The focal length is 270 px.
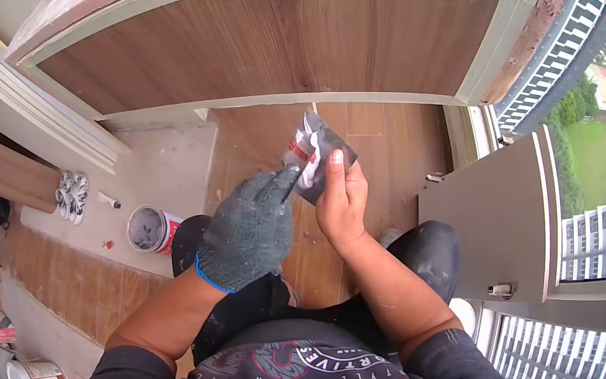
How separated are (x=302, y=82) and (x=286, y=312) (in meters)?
0.39

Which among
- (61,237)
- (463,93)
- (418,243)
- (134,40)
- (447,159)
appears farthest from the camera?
(61,237)

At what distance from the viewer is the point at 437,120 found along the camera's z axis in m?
0.95

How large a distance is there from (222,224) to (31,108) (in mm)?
974

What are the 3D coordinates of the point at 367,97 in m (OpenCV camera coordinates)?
(0.090, -0.123, 0.351)

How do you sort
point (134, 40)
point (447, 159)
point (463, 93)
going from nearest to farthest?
1. point (134, 40)
2. point (463, 93)
3. point (447, 159)

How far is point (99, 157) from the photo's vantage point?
1.01m

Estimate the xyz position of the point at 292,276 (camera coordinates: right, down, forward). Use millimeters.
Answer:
(-31, 290, 885)

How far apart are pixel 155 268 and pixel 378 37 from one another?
1.09m

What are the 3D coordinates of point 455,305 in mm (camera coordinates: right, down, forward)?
(407, 304, 587)

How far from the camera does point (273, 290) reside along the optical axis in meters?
0.49

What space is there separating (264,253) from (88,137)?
3.554 ft

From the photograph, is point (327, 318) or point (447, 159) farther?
point (447, 159)

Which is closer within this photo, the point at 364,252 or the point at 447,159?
the point at 364,252

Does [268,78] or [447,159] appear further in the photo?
[447,159]

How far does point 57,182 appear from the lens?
104.9cm

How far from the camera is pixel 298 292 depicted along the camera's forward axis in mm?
857

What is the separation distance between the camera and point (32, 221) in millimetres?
1074

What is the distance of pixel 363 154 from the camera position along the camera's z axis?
3.152ft

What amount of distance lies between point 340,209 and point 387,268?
112 mm

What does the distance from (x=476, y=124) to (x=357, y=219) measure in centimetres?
65.2

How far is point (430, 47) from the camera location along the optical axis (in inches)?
9.90

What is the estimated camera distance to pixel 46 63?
0.787ft
